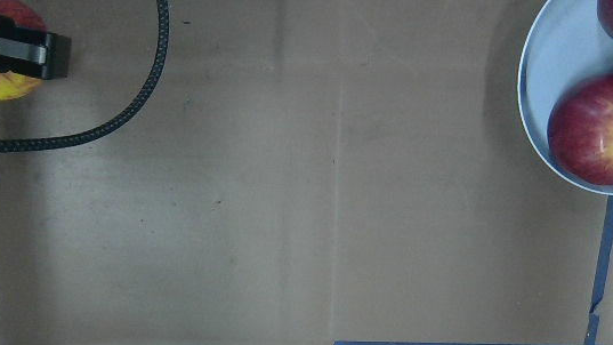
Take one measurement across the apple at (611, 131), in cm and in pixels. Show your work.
Physical span ≈ 7.7 cm
Endpoints: (611, 74), (611, 184)
Apparent span = 184 - 74 = 110 px
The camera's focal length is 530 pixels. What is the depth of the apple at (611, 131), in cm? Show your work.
Distance from the camera = focal length × physical span / apparent span = 530 × 7.7 / 110 = 37.1 cm
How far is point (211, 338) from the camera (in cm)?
46.7
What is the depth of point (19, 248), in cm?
44.4
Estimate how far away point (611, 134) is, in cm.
35.9
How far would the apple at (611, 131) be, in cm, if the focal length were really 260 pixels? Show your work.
Distance from the camera = focal length × physical span / apparent span = 260 × 7.7 / 110 = 18.2 cm
